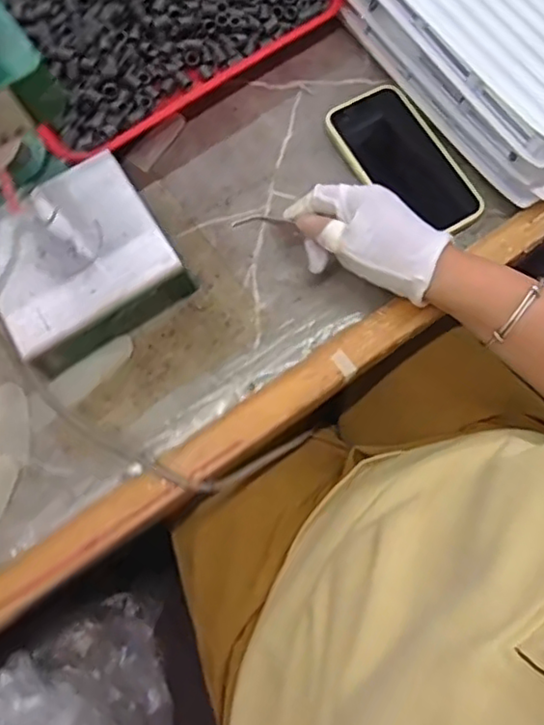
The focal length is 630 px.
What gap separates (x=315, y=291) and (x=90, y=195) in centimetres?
18.8

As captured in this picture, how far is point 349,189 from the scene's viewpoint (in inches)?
16.91

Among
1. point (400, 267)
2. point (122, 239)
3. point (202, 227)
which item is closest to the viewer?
point (400, 267)

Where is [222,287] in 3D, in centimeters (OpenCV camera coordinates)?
(-3.8, -6.2, 50.0)

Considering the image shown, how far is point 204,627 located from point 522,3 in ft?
1.778

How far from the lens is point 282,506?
0.542 m

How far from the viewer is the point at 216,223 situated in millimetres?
513

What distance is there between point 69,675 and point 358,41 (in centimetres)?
61.0

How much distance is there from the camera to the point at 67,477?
1.568 ft

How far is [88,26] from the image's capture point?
50.9 centimetres

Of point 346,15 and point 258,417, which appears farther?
point 346,15

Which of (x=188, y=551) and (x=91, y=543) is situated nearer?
(x=91, y=543)

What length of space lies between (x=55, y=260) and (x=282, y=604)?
0.925ft

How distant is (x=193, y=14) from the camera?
52.5 centimetres

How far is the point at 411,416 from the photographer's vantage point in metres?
0.559

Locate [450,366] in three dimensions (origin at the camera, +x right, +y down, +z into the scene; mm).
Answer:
(156, 2, 537)

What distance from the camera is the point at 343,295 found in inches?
19.31

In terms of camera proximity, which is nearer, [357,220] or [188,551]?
[357,220]

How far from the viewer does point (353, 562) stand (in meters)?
0.386

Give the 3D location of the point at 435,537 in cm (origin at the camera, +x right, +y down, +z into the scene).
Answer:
(8.1, 8.3, 32.0)

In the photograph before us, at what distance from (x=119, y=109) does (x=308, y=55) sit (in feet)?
0.590

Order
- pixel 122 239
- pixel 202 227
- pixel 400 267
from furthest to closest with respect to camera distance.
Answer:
pixel 202 227, pixel 122 239, pixel 400 267

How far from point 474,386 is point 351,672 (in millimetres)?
311
